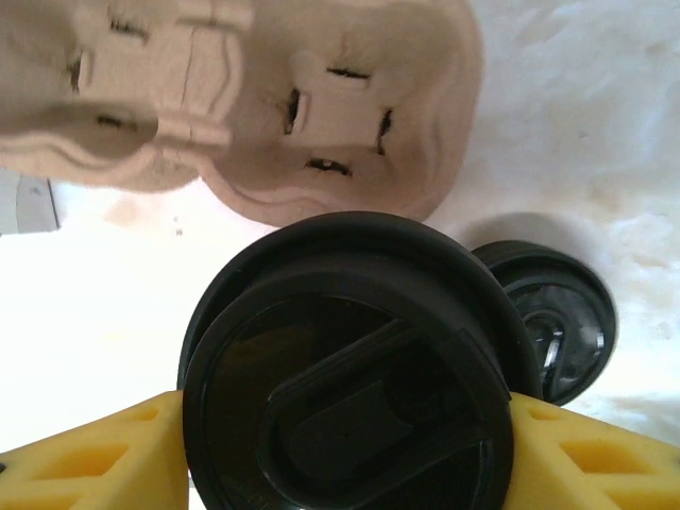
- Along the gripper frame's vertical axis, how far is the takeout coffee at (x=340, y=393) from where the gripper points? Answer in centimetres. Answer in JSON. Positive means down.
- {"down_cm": -1.3}
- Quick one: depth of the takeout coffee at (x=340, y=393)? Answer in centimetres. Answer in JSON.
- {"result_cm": 8.2}
